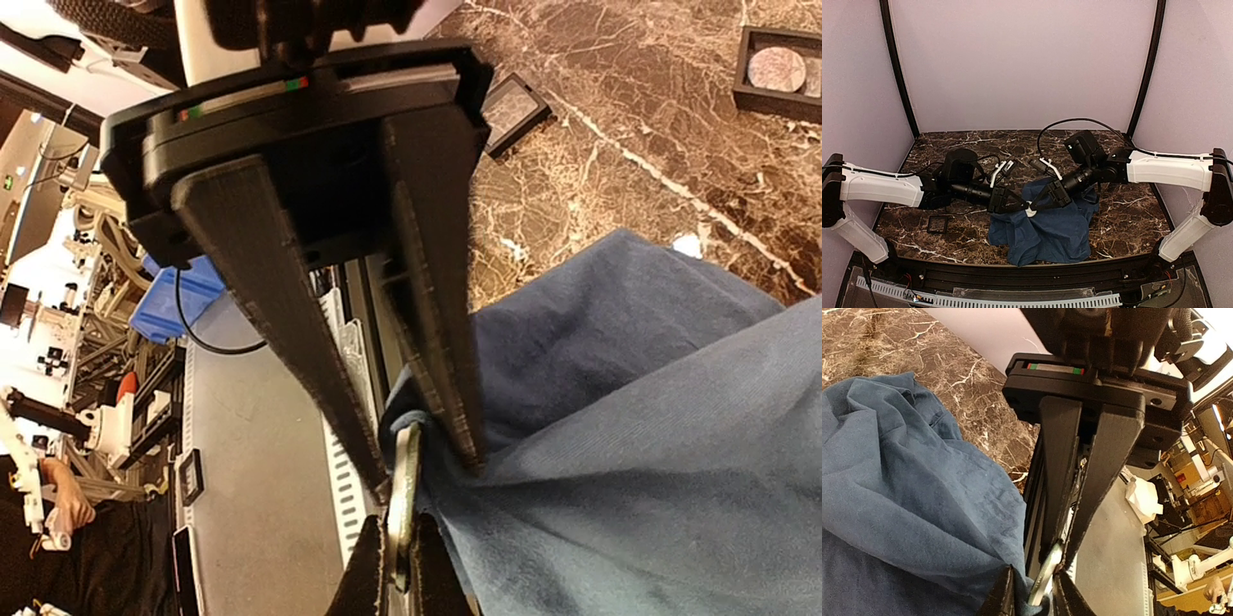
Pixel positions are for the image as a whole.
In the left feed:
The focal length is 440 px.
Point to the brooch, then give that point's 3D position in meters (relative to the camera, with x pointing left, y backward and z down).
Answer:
[405,495], at (-0.001, -0.085, 0.038)

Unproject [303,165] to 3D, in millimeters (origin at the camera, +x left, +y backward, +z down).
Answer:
(20, -86, -30)

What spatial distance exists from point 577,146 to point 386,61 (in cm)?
26.8

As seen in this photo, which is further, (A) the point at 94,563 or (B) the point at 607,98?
(A) the point at 94,563

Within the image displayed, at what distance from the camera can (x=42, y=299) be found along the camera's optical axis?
260.1 centimetres

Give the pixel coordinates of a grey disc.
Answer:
(778, 70)

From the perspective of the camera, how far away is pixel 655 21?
0.28 meters

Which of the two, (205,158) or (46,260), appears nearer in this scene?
(205,158)

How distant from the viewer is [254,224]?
3.05 inches

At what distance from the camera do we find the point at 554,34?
0.35 metres

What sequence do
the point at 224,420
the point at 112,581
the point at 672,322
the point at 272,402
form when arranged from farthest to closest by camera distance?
the point at 112,581, the point at 224,420, the point at 272,402, the point at 672,322

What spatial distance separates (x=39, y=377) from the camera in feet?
8.76

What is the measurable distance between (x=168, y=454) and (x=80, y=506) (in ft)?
0.90

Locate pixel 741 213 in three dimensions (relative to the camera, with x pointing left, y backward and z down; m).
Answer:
(-0.207, -0.206, -0.058)

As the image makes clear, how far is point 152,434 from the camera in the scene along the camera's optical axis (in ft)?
2.37

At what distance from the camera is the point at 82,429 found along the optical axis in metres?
0.77

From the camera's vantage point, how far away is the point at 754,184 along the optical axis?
0.20m

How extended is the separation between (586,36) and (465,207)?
0.37m

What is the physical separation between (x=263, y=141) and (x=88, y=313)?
3437 mm
